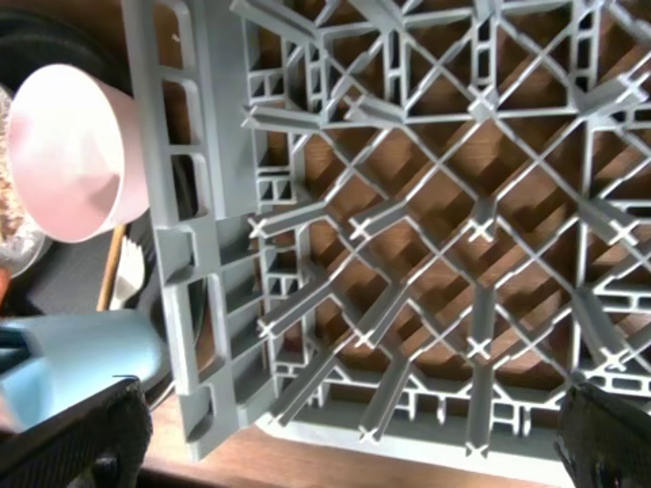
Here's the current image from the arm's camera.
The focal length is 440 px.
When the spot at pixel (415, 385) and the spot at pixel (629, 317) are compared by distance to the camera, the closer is the spot at pixel (629, 317).
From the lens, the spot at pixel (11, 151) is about 34 centimeters away.
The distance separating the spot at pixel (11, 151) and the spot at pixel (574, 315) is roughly 40 centimeters.
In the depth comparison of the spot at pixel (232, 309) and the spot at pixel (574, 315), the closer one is the spot at pixel (574, 315).
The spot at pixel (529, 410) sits 27 centimeters from the camera.
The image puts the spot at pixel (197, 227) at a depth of 25 centimeters.
